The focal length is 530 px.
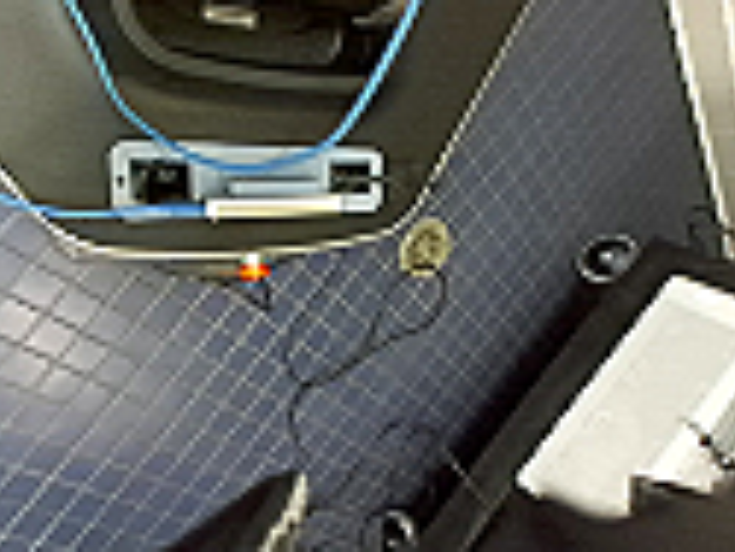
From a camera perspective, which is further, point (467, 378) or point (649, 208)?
point (649, 208)

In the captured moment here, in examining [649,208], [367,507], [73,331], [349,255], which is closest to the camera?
[73,331]

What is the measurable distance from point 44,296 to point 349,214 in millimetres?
433

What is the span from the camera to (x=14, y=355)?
2.115 feet

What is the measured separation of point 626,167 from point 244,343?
39.48 inches

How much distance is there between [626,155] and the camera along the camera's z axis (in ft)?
4.14

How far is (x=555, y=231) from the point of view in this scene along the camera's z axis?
1.21 metres

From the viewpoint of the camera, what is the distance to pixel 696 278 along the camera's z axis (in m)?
1.05

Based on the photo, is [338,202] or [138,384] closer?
[338,202]

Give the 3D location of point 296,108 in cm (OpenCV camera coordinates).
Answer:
(-5.4, -12.8, 40.5)

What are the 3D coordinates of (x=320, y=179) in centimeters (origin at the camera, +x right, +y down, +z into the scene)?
(-3.8, -7.9, 43.0)

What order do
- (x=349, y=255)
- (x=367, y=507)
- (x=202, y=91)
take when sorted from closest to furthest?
(x=202, y=91) → (x=349, y=255) → (x=367, y=507)

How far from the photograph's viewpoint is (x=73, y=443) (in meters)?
0.72

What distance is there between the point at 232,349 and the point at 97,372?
0.632 feet

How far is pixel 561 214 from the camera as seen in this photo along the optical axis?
1196 millimetres

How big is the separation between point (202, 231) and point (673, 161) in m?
1.39

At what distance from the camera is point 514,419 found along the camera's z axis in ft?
3.51

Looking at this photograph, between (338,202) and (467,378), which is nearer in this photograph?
(338,202)

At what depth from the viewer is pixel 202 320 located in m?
0.78

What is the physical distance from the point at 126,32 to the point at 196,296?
1.612ft

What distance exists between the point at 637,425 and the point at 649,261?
359 millimetres

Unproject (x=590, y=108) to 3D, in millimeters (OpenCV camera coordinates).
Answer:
(479, -359, 1138)

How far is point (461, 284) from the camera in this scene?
1.08 m
